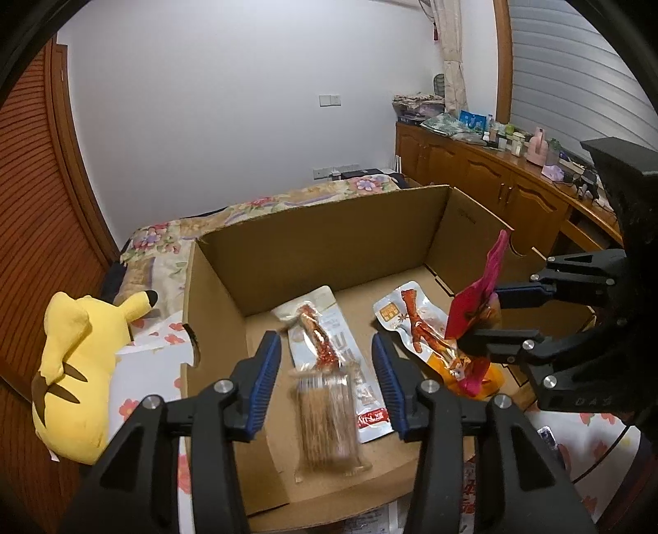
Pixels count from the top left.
(1) distance the surface at (351, 221) and the surface at (504, 331)
Reply in plain English.
Solution: Straight-line distance, the surface at (351, 221) to the surface at (504, 331): 7.6 inches.
(2) I'm wondering how far the surface at (265, 65) is from the surface at (439, 373). Answer in a sentence.
Solution: The segment joining the surface at (439, 373) and the surface at (265, 65) has a length of 75.4 inches.
(3) Not the pixel distance, the real one: how far is the surface at (513, 325) from the surface at (166, 151)? Reply in plain English.
Solution: Straight-line distance, the surface at (513, 325) to the surface at (166, 151): 78.9 inches.
(4) From this vantage point, how far off is the surface at (513, 325)? Answer in a sentence.
Solution: The z-distance from the camera to the surface at (513, 325) is 8.5 inches.
